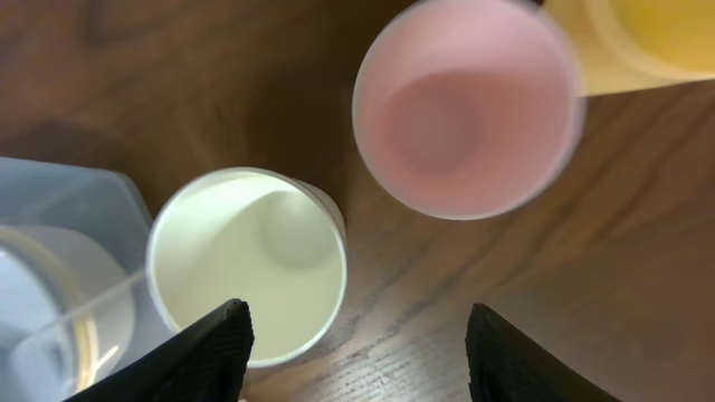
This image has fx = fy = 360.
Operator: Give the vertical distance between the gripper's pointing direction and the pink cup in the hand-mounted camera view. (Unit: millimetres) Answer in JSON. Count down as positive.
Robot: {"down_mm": -35}
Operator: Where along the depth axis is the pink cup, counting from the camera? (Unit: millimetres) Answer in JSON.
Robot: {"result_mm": 200}
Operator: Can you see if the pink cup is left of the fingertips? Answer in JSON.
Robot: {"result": false}
